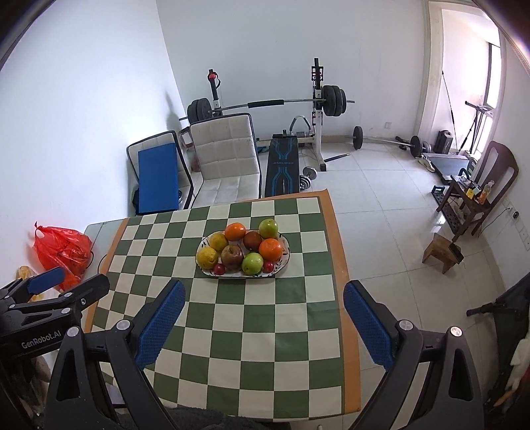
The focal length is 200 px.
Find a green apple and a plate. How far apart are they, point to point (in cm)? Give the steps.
Green apple: at (252, 263), depth: about 50.1 cm
Plate: at (278, 265), depth: about 53.5 cm
Gap across the image: about 6.8 cm
Depth gap = 53.5 - 50.1 = 3.4 cm
Distance = sqrt(gap across the image^2 + depth gap^2) = sqrt(6.8^2 + 3.4^2) = 7.6 cm
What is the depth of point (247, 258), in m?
0.511
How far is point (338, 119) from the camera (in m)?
2.048
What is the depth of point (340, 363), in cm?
36.0
